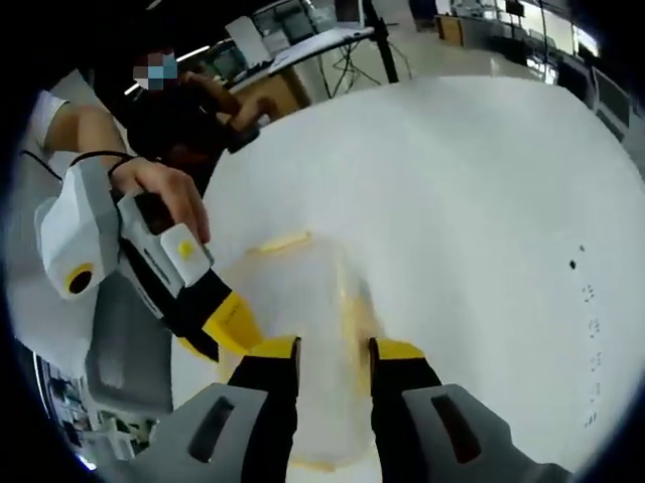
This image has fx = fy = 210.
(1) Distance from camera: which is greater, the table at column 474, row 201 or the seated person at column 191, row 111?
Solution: the seated person
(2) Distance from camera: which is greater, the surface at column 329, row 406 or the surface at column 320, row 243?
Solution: the surface at column 320, row 243
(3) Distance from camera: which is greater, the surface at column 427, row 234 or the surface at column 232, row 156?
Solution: the surface at column 232, row 156
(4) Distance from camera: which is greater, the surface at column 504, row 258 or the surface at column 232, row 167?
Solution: the surface at column 232, row 167
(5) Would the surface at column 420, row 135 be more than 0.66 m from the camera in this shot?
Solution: nope
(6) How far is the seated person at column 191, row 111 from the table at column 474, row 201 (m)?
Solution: approximately 0.968 m
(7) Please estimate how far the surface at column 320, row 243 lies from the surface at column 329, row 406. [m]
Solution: approximately 0.178 m
